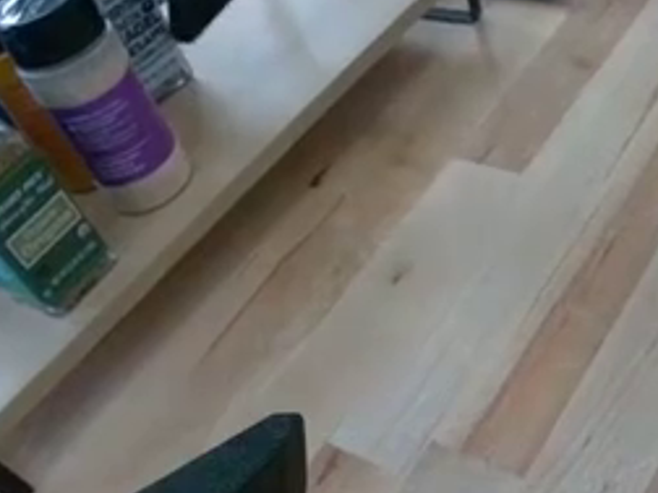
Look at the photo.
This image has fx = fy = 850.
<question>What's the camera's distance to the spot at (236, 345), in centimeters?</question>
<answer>42.4 cm</answer>
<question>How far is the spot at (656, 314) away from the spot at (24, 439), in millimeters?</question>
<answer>308 mm</answer>
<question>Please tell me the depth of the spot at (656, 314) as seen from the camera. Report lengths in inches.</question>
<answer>13.9 in</answer>
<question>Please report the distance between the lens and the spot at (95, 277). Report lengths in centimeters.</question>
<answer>41.8 cm</answer>
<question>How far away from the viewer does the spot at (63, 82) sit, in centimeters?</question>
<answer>39.9 cm</answer>
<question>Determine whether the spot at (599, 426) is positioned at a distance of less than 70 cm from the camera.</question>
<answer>yes</answer>
